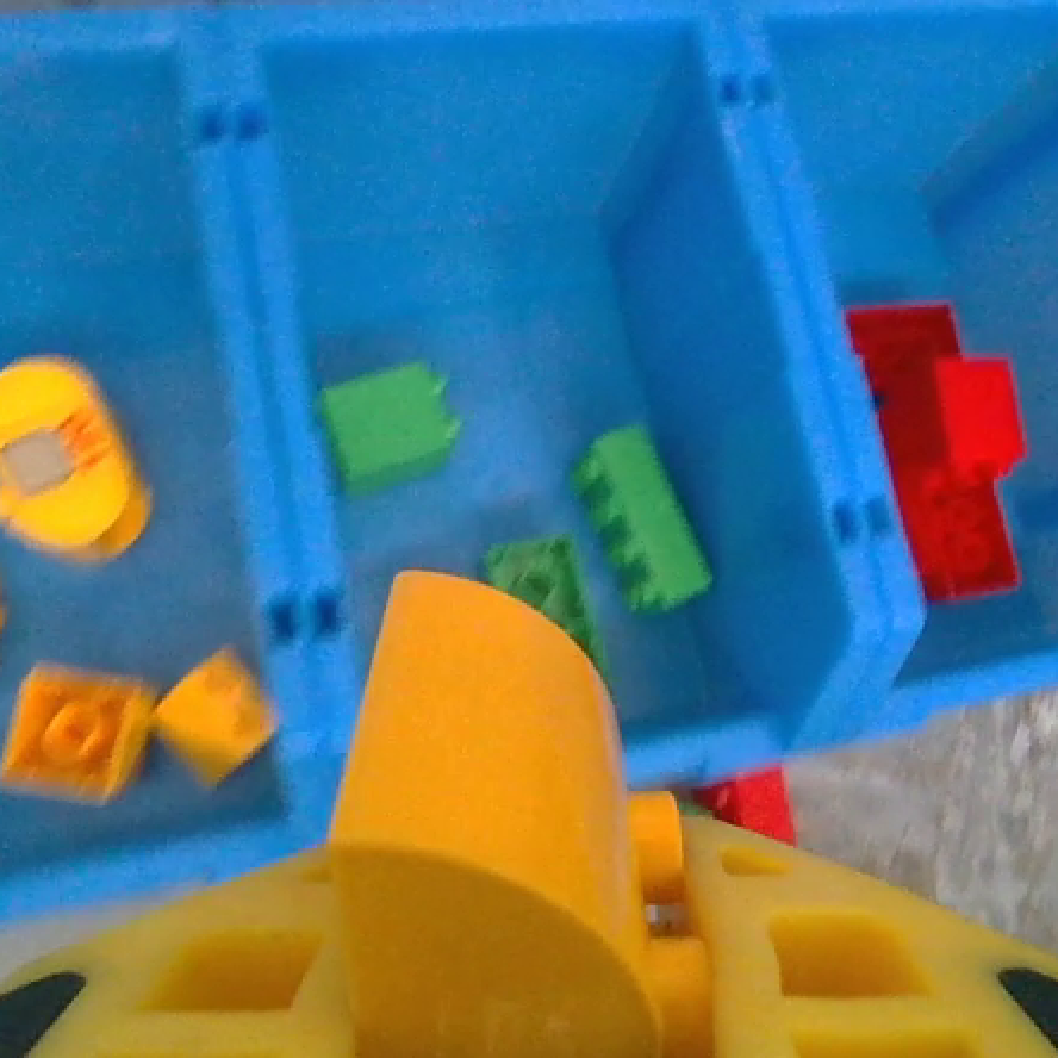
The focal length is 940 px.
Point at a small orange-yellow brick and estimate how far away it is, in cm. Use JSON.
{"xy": [213, 716], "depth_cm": 29.8}
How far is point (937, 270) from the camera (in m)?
0.410
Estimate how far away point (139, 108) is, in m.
0.271
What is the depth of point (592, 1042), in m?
0.062
